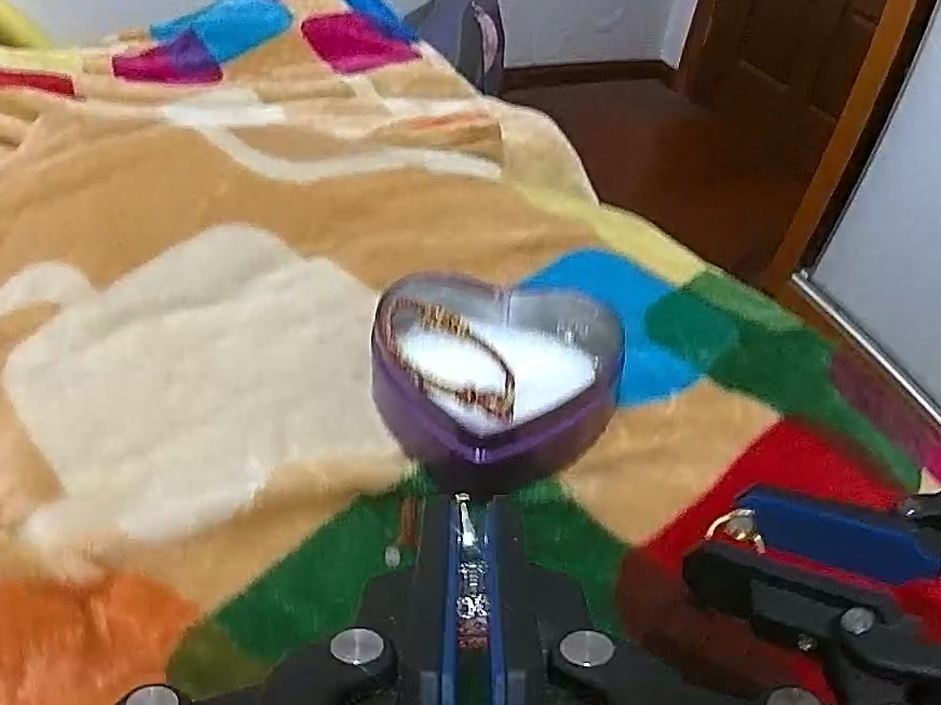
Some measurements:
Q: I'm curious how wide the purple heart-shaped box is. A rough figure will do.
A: 0.09 m.
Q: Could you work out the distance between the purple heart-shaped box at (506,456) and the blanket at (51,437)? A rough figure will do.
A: 0.18 m.
